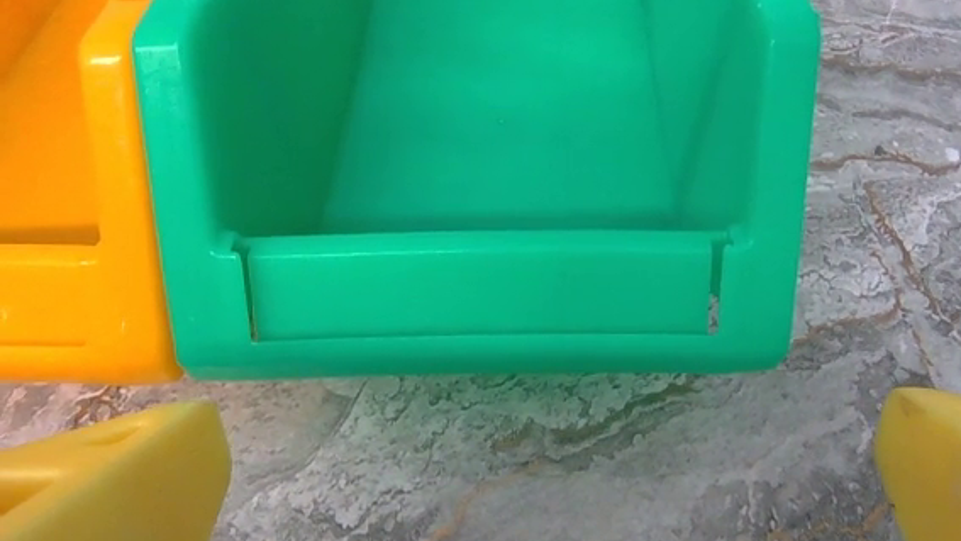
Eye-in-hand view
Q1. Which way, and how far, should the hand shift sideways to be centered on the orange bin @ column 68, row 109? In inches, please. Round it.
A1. left: 6

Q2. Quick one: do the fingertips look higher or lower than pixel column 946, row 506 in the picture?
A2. higher

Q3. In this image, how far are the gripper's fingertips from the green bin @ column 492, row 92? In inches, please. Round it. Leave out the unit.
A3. 5

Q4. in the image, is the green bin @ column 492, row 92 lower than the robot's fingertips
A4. no

